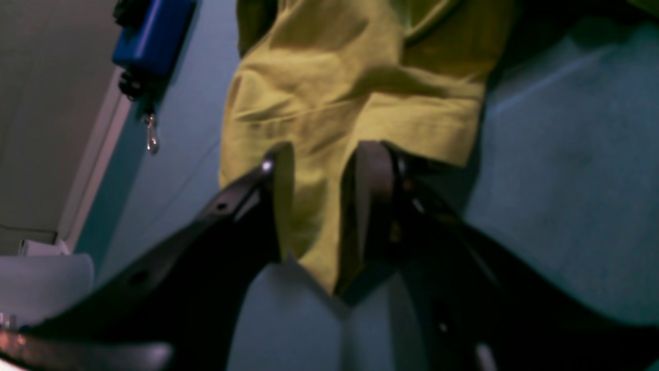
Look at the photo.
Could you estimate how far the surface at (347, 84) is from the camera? 141 mm
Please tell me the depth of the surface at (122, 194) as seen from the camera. 345 mm
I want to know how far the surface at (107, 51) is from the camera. 416 mm
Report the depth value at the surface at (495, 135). 121 mm
